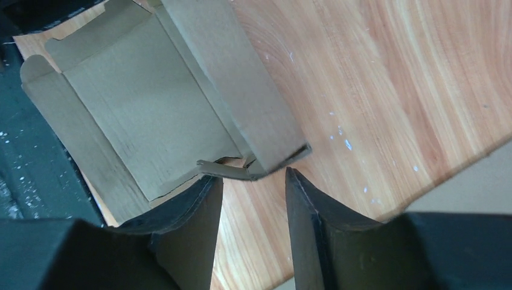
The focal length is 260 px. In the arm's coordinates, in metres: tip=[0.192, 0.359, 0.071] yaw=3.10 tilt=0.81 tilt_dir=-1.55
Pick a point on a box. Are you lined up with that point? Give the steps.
Box: pixel (160, 104)
Going straight down, the gripper lands at: (251, 161)
Gap right in the picture ≈ -0.066 m
Gap up in the picture ≈ 0.044 m
Picture right, in the arm's axes = (cos(yaw), sin(yaw)) = (cos(3.10), sin(3.10)) = (-0.999, 0.042)
Picture up, in the arm's axes = (-sin(yaw), cos(yaw)) = (-0.042, -0.999)
Move = gap right × picture right + gap up × picture up = -0.066 × (-0.999, 0.042) + 0.044 × (-0.042, -0.999) = (0.064, -0.047) m
Target = tip + move = (0.192, 0.359) + (0.064, -0.047) = (0.256, 0.312) m
Length of the move = √(0.064² + (-0.047)²) = 0.079 m
Lined up (within 0.02 m)? 0.079 ≥ 0.02, so no
